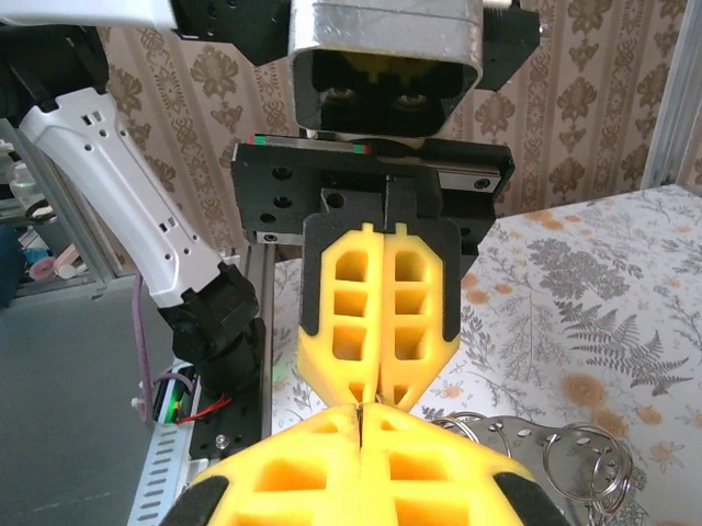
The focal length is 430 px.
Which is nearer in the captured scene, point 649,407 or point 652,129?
point 649,407

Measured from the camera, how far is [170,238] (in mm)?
390

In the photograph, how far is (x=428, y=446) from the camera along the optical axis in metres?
0.071

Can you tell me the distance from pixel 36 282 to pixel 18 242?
11.8 cm

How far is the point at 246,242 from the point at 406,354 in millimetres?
665

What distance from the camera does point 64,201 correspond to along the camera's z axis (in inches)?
25.56

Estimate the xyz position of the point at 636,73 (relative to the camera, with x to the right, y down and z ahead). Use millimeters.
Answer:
(468, -313, 701)

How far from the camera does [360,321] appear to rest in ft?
0.420

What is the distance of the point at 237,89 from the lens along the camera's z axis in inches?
24.78

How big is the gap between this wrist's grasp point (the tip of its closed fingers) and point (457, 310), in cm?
5.6

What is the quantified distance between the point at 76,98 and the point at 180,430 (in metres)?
0.338

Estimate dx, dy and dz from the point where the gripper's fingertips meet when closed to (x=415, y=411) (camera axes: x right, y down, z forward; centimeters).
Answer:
(6.1, 11.7, 34.5)

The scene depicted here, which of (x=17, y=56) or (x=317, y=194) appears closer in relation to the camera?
(x=317, y=194)

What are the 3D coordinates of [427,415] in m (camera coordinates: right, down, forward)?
(0.074, 0.155, 0.432)

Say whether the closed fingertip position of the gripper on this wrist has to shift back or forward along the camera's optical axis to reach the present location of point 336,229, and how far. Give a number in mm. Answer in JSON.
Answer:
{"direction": "forward", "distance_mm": 42}

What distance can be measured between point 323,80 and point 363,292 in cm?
6.2

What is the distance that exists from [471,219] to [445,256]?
0.123 ft

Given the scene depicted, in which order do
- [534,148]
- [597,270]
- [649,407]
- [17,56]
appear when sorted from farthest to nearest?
[534,148]
[597,270]
[649,407]
[17,56]

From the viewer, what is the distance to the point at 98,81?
35.6cm

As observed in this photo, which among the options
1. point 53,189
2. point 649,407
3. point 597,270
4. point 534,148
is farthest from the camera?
point 534,148

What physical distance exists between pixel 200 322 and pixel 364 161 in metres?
0.308

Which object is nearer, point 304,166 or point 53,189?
point 304,166

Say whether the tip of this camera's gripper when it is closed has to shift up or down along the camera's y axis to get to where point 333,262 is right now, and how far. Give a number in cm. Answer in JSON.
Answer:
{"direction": "up", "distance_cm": 3.6}

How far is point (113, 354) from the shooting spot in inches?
22.73

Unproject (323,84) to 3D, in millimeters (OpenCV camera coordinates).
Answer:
(-9, -50, 121)

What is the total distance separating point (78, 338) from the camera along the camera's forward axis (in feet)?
2.028

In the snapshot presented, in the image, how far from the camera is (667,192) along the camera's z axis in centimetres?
71.9
